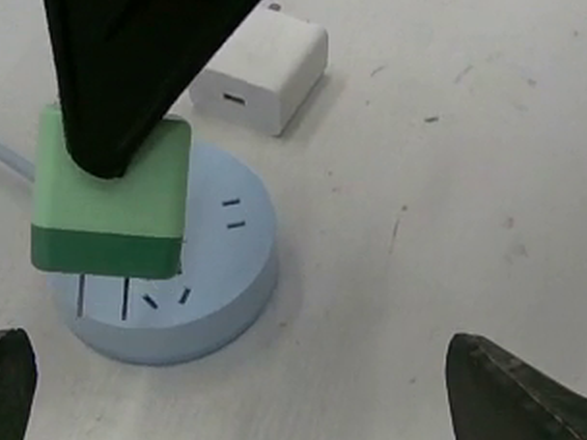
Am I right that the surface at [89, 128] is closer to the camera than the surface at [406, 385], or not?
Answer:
Yes.
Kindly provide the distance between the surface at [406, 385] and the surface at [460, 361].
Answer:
I'd say 174 mm.
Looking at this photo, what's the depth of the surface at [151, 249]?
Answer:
Roughly 213 mm from the viewpoint.
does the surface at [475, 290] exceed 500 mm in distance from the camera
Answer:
No.
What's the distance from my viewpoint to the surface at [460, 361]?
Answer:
139 mm from the camera.
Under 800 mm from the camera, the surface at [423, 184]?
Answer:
Yes.
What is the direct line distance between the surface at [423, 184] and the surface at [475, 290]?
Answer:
I get 64 mm.
